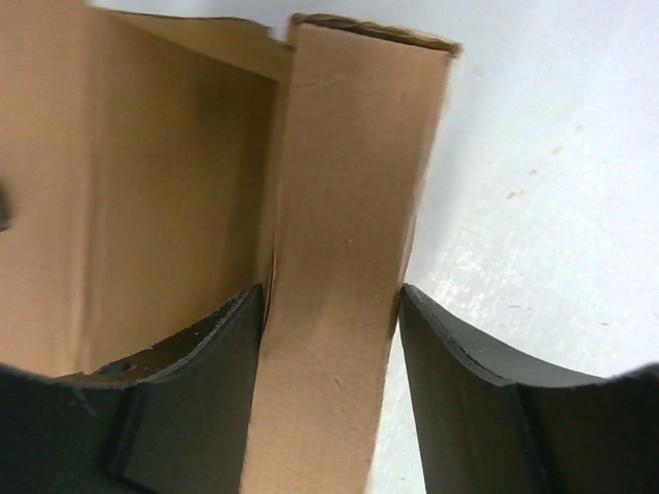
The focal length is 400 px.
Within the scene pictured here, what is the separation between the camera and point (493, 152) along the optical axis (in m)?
0.21

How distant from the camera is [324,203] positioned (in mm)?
128

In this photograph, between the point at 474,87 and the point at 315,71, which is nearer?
the point at 315,71

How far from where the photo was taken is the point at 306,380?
0.14 metres

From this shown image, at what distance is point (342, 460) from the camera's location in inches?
5.69

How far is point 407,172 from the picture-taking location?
12.4 cm

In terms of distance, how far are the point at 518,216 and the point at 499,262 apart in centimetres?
2.6

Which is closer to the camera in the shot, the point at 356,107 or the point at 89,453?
the point at 89,453

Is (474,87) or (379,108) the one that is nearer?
(379,108)

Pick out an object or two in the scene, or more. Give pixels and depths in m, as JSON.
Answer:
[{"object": "narrow box wall", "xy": [345, 237], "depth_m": 0.131}]

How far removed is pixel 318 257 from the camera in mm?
132

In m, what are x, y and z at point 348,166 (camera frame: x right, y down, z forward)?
(0.006, -0.023, 0.125)

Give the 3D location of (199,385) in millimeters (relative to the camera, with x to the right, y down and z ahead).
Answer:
(-26, 29, 83)

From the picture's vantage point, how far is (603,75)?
202 millimetres

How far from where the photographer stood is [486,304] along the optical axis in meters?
0.23

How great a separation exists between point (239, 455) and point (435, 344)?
0.213 ft

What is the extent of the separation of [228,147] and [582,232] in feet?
0.61

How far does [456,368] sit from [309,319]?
2.53 inches
